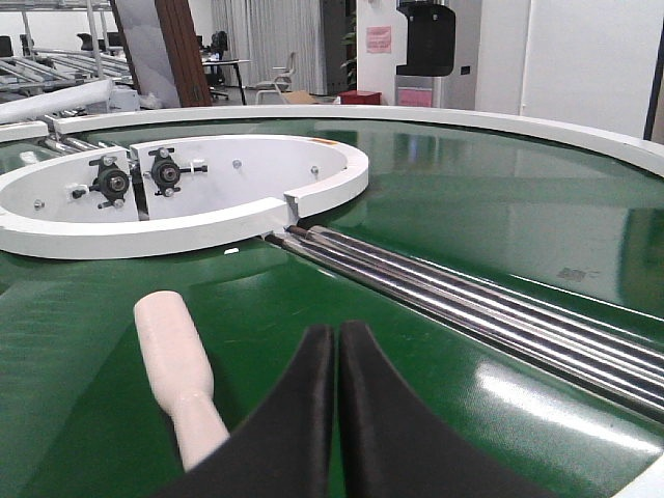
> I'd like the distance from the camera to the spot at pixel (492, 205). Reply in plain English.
From the lens, the spot at pixel (492, 205) is about 30.7 inches away.
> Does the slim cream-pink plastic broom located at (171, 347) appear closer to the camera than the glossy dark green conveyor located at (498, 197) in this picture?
yes
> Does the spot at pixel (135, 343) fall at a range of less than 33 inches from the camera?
yes
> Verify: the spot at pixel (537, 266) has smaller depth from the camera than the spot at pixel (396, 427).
no
